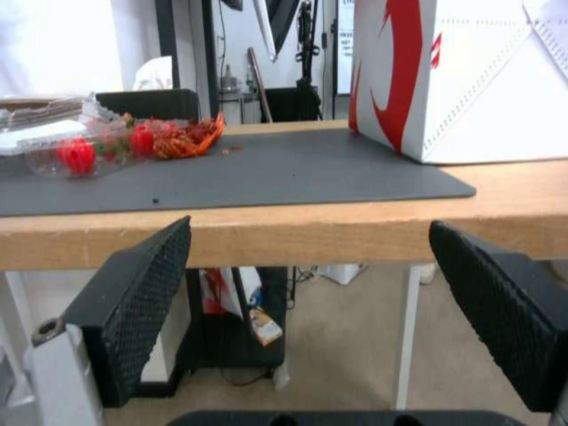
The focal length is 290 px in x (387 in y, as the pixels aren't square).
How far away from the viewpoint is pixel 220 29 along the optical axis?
92.91 inches

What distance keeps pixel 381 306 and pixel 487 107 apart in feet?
4.406

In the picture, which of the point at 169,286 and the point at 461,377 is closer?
the point at 169,286

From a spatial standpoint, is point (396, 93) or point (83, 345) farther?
point (396, 93)

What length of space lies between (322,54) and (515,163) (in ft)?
8.087

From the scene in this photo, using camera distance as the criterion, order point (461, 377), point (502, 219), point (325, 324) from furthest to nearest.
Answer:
point (325, 324) → point (461, 377) → point (502, 219)

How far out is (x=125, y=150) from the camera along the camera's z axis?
354mm

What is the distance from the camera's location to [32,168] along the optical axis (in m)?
0.316

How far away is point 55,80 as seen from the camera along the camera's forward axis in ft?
2.703

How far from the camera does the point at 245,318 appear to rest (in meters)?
1.164

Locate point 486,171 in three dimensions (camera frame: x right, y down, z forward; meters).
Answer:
(0.181, -0.029, 0.256)

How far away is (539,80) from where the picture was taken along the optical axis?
268 mm

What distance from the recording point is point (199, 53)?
4.193 feet

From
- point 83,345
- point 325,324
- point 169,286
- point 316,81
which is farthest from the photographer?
point 316,81

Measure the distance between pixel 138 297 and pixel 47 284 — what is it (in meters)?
1.235

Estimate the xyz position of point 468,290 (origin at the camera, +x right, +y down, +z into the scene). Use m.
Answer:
(0.062, 0.019, 0.096)

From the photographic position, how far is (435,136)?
27.2 centimetres

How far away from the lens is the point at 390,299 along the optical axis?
154.8 centimetres

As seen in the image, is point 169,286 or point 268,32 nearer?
point 169,286

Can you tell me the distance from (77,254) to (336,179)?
199 mm

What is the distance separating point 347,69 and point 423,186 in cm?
250.2

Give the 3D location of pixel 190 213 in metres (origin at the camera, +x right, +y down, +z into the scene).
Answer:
(-0.067, 0.000, 0.203)
